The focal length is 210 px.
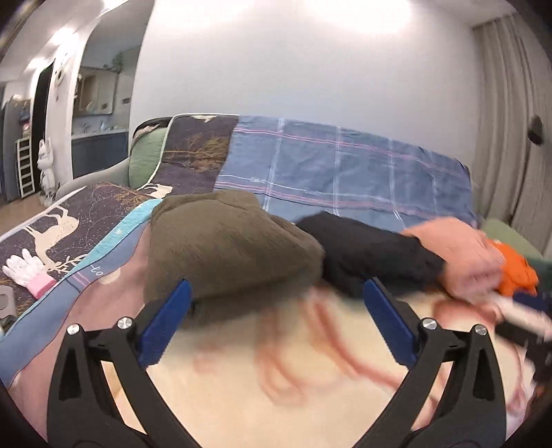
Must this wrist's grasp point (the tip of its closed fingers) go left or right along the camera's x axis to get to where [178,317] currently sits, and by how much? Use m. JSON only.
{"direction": "left", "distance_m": 0.050}

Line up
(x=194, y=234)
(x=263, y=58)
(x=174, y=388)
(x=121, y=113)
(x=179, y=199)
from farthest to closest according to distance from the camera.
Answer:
(x=121, y=113)
(x=263, y=58)
(x=179, y=199)
(x=194, y=234)
(x=174, y=388)

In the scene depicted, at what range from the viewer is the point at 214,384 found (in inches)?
7.29

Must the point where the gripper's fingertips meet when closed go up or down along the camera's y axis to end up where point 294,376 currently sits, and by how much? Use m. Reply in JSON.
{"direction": "down", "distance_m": 0.148}

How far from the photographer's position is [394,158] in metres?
1.006

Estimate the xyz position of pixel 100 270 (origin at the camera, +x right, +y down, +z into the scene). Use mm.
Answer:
(-372, 108, 328)

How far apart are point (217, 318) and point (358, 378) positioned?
20.4 centimetres

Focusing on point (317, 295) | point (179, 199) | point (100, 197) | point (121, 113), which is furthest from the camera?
point (121, 113)

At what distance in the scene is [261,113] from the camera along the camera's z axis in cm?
115.4

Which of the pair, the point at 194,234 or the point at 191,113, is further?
the point at 191,113

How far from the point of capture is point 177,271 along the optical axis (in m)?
0.233

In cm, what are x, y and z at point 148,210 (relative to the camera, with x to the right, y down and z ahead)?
(-37.1, -2.7, 54.6)

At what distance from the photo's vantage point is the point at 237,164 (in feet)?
3.236

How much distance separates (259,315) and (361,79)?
136.6 cm

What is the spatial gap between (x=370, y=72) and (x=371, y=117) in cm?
31.5

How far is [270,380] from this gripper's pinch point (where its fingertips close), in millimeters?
163

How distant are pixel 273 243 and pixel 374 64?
1404 mm

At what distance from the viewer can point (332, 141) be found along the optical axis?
103.1 centimetres

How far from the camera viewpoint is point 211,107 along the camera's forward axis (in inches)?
46.06

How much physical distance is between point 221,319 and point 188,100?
139.3cm

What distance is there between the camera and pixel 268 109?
114.5 cm

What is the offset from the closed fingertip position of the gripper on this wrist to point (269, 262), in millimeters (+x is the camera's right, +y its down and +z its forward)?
(-7, 18, 131)

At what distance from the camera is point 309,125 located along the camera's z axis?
1049mm

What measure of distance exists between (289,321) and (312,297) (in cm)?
6.4

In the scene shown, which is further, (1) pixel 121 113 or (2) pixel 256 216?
(1) pixel 121 113

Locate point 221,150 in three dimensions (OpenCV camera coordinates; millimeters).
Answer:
(-281, -360, 1040)

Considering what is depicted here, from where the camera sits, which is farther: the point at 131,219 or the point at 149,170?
the point at 149,170
